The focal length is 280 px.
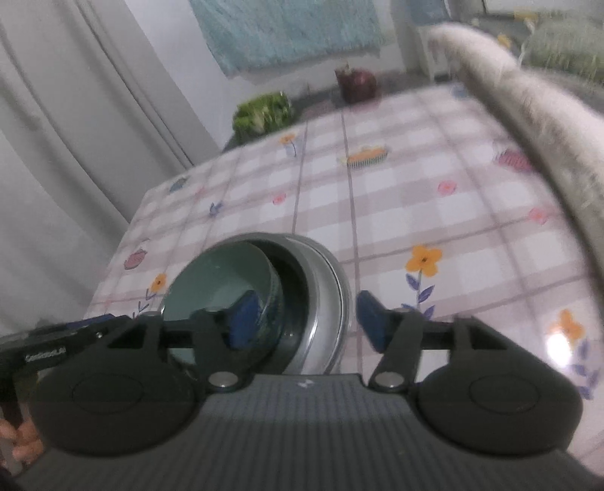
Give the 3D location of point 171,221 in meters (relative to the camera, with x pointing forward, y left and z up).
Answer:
(0.505, 0.264, 0.019)

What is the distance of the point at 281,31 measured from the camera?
165.8 centimetres

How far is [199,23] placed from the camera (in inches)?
64.25

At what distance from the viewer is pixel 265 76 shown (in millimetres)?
1956

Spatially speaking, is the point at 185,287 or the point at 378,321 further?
the point at 185,287

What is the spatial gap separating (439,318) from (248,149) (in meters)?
0.50

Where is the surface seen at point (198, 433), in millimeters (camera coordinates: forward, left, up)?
(38, 19, -36)

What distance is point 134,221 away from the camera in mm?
608

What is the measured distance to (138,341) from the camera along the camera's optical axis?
7.5 centimetres

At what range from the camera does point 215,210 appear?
0.46m

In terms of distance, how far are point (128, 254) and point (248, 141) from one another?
430mm

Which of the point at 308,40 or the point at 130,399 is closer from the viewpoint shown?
the point at 130,399

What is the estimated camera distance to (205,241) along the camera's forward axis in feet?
1.33

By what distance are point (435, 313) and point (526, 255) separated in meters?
0.10

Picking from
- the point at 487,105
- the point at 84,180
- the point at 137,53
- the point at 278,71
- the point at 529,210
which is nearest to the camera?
the point at 529,210

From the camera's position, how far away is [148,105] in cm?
152.8

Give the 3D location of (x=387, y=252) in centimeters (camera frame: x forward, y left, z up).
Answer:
(26.7, -7.9, -2.0)

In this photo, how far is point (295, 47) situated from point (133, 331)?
7.083 feet

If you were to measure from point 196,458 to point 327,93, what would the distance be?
2.924 feet

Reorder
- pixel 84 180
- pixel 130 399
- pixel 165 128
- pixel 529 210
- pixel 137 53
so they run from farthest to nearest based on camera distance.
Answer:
pixel 165 128
pixel 137 53
pixel 84 180
pixel 529 210
pixel 130 399

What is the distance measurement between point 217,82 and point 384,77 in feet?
5.38

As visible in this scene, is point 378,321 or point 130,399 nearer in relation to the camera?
point 130,399

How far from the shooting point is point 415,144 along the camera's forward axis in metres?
0.36
